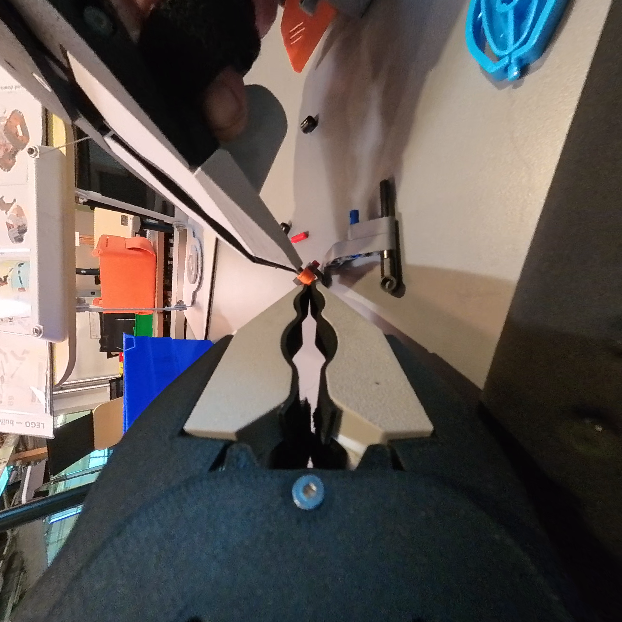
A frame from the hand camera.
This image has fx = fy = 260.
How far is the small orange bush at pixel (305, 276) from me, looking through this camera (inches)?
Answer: around 5.6 in
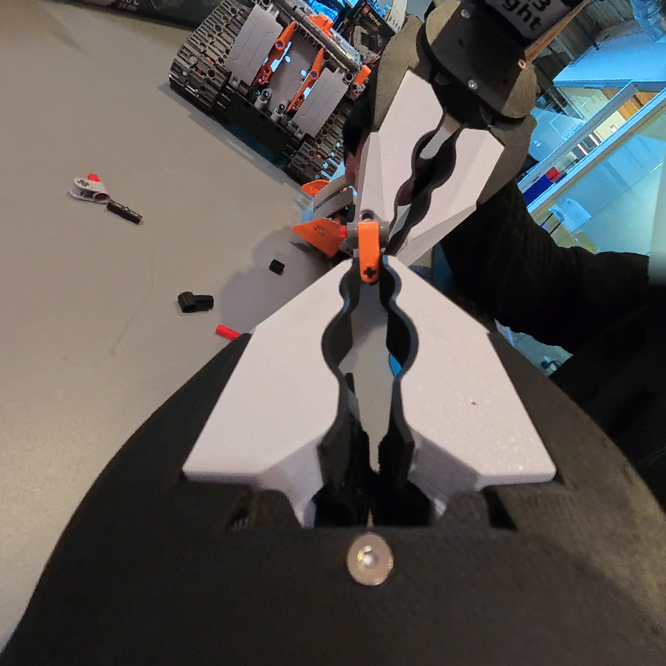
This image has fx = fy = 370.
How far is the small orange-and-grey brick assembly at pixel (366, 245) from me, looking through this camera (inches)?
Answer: around 5.5 in
